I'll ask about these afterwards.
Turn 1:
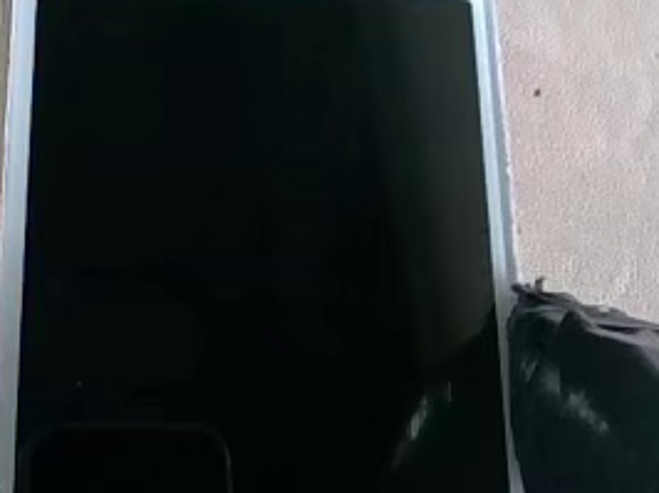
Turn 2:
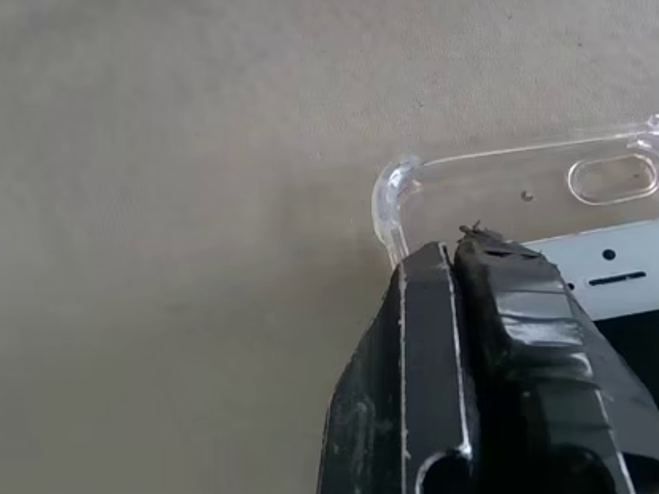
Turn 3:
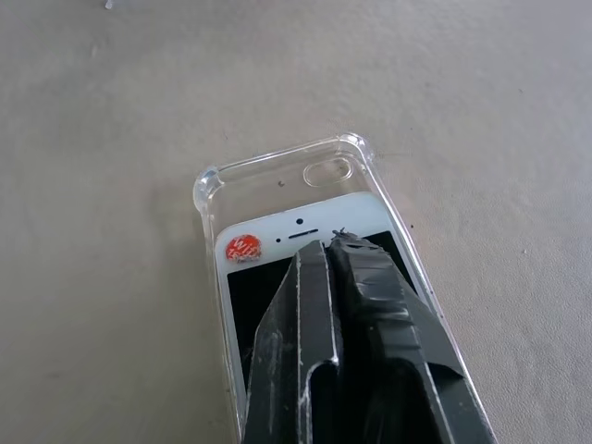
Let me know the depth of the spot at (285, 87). roughly 14 cm
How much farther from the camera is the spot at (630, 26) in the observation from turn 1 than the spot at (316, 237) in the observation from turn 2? 3 cm
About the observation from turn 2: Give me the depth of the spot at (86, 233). roughly 12 cm
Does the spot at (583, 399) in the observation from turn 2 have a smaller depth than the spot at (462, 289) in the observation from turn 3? yes
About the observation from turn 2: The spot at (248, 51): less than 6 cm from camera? no
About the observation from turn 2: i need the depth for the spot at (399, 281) roughly 8 cm
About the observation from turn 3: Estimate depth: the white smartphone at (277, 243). roughly 11 cm
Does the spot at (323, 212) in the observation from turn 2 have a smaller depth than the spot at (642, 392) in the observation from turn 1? no
